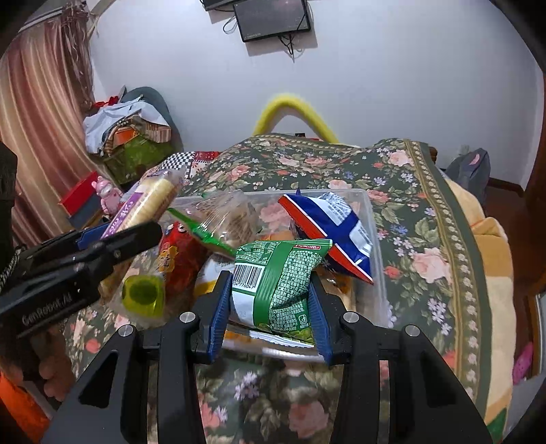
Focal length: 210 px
(1) Depth order question: does the yellow arch @ x=293, y=109 come after the red pack @ x=177, y=255 going away from the camera? Format: JSON
Solution: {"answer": true}
(2) Depth order question: does the green snack bag @ x=280, y=279 come after the floral bedspread @ x=426, y=239 going away from the camera? Format: JSON
Solution: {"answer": false}
(3) Depth order question: does the green jelly cup @ x=143, y=293 come after pixel x=327, y=352 going away from the camera? Format: JSON
Solution: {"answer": true}
(4) Depth order question: does pixel x=403, y=190 come after the bin @ x=375, y=246 going away from the camera? Format: JSON
Solution: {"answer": true}
